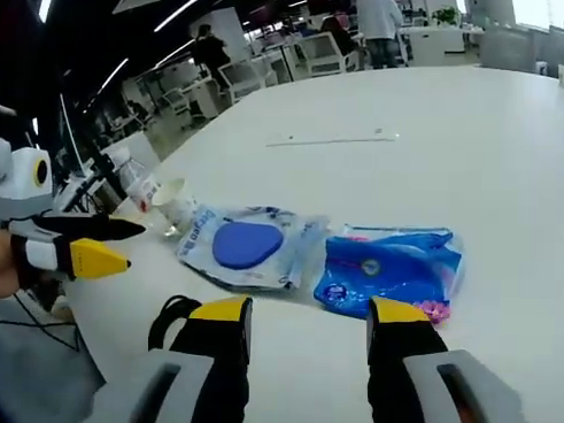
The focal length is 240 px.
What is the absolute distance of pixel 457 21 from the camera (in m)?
1.76

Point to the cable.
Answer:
[174, 312]

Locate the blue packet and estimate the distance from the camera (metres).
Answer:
(393,271), 0.208 metres

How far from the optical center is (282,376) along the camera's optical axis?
0.18m

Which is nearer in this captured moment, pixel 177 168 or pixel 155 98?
pixel 177 168

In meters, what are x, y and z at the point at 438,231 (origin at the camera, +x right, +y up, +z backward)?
(0.163, -0.024, -0.217)

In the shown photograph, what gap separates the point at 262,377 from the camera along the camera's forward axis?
0.620ft

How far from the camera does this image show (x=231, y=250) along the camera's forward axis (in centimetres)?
31.5

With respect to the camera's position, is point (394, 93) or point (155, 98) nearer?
point (394, 93)

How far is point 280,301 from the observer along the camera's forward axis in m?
0.25

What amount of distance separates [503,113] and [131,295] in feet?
2.67

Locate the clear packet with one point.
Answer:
(250, 246)

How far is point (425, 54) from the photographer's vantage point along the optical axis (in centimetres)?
199.9

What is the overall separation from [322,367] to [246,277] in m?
0.13

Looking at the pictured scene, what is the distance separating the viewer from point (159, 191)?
0.38 m

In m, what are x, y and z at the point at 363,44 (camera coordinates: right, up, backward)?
(0.906, 1.930, -2.199)

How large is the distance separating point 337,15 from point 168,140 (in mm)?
3681

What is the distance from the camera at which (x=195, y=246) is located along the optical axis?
1.152 ft

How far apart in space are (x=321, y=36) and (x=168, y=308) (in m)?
2.73

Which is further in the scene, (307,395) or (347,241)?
(347,241)
